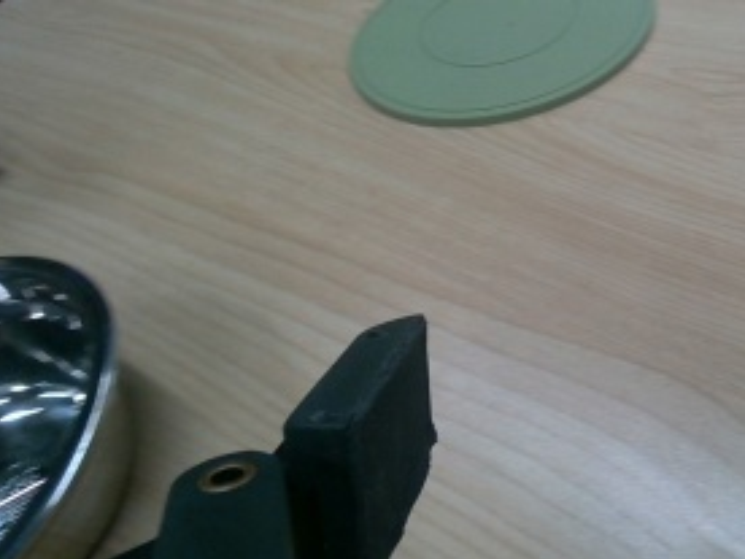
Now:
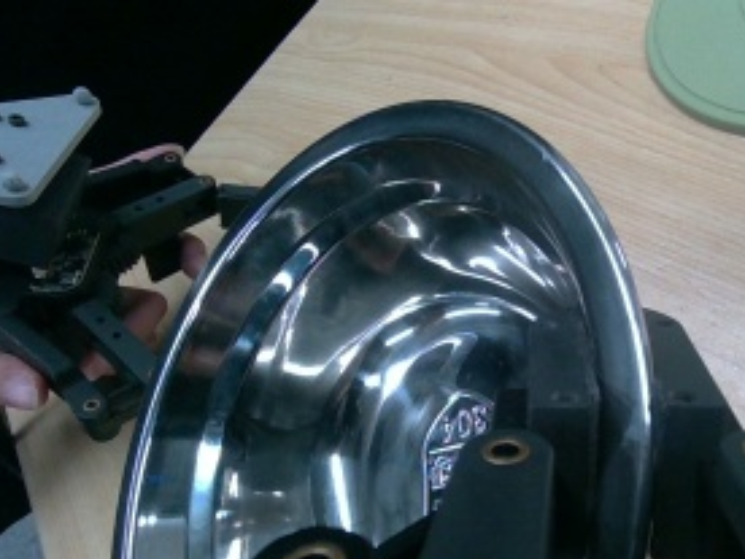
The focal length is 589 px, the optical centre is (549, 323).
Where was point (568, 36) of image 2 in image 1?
[292, 41]
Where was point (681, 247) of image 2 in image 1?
[346, 193]
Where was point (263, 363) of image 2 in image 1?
out of view
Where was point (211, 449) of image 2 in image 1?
out of view
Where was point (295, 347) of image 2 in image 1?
out of view
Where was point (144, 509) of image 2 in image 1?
out of view
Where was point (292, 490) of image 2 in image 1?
out of view
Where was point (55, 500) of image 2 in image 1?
out of view
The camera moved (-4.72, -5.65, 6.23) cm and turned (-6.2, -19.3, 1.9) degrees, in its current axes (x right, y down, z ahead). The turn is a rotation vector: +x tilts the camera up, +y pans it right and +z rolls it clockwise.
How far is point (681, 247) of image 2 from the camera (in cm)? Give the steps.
Match in image 1: (346, 193)
Lens distortion: small
With the camera's turn undone = (346, 193) rotated by (6.2, 19.3, -1.9) degrees = (544, 137)
Disparity in x = 544 - 681 = -137 px
Pixels from centre = 544 - 549 = -5 px
Depth = (focal length * move right - pixels from centre * move ahead) / disparity = (589 * (-4.72) - (-5) * 6.23) / (-137) = (-2780.08 - (-31.15)) / (-137) = -2748.93 / (-137) = 20.1 cm
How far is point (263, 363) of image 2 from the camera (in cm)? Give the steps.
Match in image 1: out of view, so can't triangulate
Depth ≈ 17.9 cm
